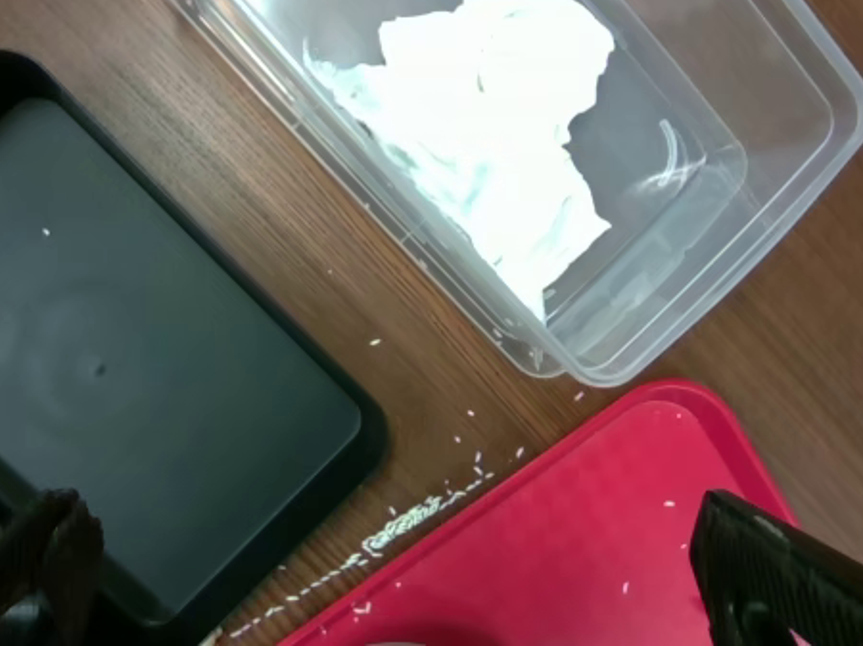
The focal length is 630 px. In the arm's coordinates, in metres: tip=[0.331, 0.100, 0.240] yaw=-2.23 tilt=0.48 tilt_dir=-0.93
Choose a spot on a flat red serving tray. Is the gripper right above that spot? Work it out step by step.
Flat red serving tray: pixel (606, 531)
Spot straight below the gripper: (331, 365)
Gap right in the picture ≈ 0.163 m
Gap up in the picture ≈ -0.099 m
Picture right, in the arm's axes = (cos(yaw), sin(yaw)) = (cos(-2.23), sin(-2.23)) = (-0.612, -0.790)
Picture up, in the arm's axes = (-sin(yaw), cos(yaw)) = (0.790, -0.612)
Move = gap right × picture right + gap up × picture up = 0.163 × (-0.612, -0.790) + (-0.099) × (0.790, -0.612) = (-0.178, -0.068) m
New position = tip + move = (0.331, 0.100) + (-0.178, -0.068) = (0.153, 0.032) m
Length of the move = √((-0.178)² + (-0.068)²) = 0.191 m
Lined up (within 0.02 m)? 0.191 ≥ 0.02, so no
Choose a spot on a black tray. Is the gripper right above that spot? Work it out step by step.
Black tray: pixel (69, 359)
Spot straight below the gripper: (331, 365)
Gap right in the picture ≈ -0.136 m
Gap up in the picture ≈ 0.004 m
Picture right, in the arm's axes = (cos(yaw), sin(yaw)) = (cos(-2.23), sin(-2.23)) = (-0.612, -0.790)
Picture up, in the arm's axes = (-sin(yaw), cos(yaw)) = (0.790, -0.612)
Move = gap right × picture right + gap up × picture up = -0.136 × (-0.612, -0.790) + 0.004 × (0.790, -0.612) = (0.086, 0.105) m
New position = tip + move = (0.331, 0.100) + (0.086, 0.105) = (0.417, 0.205) m
Length of the move = √(0.086² + 0.105²) = 0.136 m
Lined up (within 0.02 m)? 0.136 ≥ 0.02, so no
